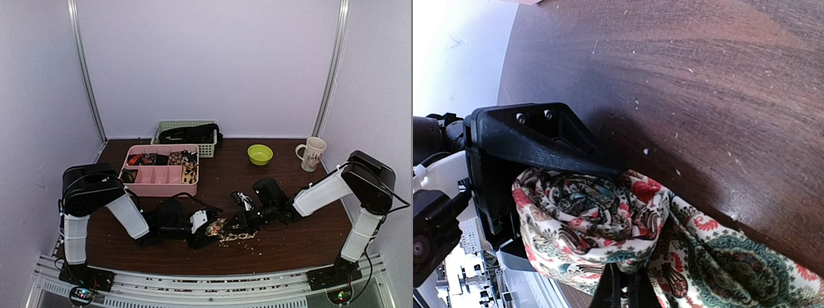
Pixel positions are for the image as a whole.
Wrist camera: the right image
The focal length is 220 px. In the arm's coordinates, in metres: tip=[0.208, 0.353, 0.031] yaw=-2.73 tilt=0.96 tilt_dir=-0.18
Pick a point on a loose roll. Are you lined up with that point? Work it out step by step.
Loose roll: pixel (593, 218)
Where the gripper would land, going straight down: (653, 257)
Offset right in the image ≈ -0.008 m
Offset up in the image ≈ 0.026 m
Image right, in the arm's axes = (cos(yaw), sin(yaw)) = (cos(-2.73), sin(-2.73)) = (-0.916, -0.400)
Image up, in the arm's axes = (-sin(yaw), cos(yaw)) = (0.400, -0.916)
Move = offset right × image right + offset up × image up = -0.008 × (-0.916, -0.400) + 0.026 × (0.400, -0.916) = (0.018, -0.021) m
Target = tip + move = (0.208, 0.353) + (0.018, -0.021) = (0.226, 0.332) m
Length of the move = √(0.018² + (-0.021)²) = 0.028 m
Lined up (within 0.02 m)? 0.028 ≥ 0.02, so no
